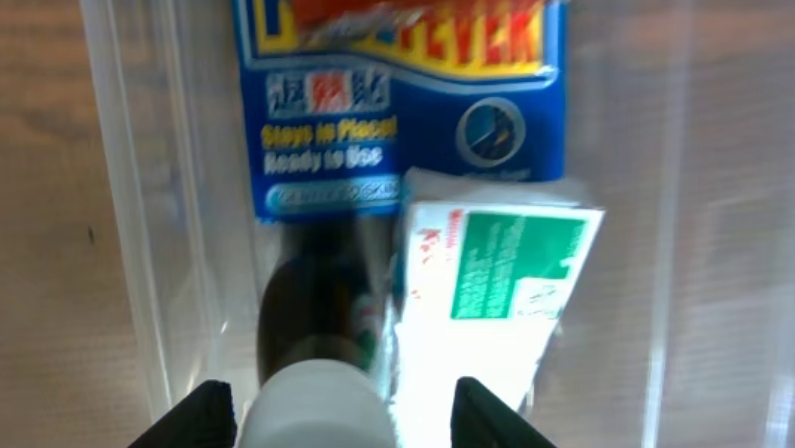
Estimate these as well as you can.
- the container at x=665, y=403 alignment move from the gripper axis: 15 centimeters to the right; 9 centimeters down
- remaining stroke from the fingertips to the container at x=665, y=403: 9 centimeters
